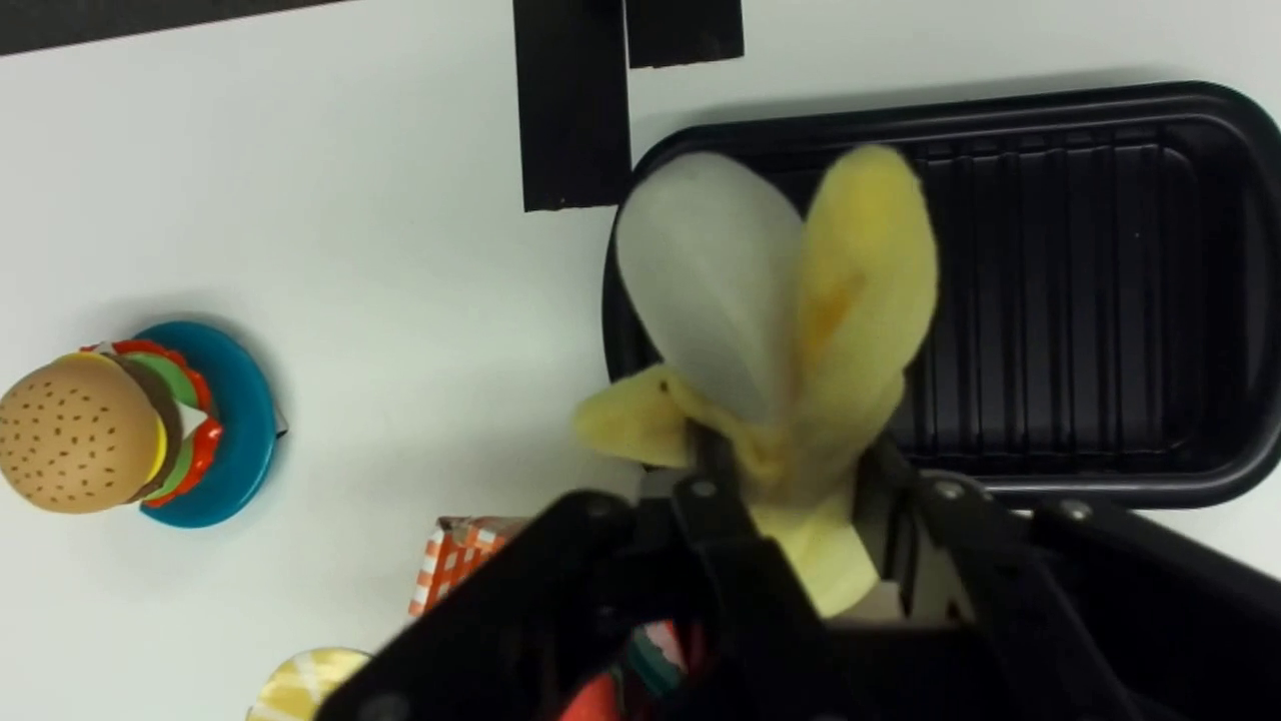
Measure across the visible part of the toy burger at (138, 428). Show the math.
Physical span ≈ 7.7 cm
Edge pixels: (138, 335), (138, 503)
Span in the image = 503 − 335 = 168 px
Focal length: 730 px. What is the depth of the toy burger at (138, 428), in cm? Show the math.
Depth = focal length × physical span / span in the image = 730 × 7.7 / 168 = 33.5 cm
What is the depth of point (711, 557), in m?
0.100
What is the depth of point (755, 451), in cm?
15.2
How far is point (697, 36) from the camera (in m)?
0.314
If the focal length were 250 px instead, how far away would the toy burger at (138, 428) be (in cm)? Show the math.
Depth = focal length × physical span / span in the image = 250 × 7.7 / 168 = 11.5 cm
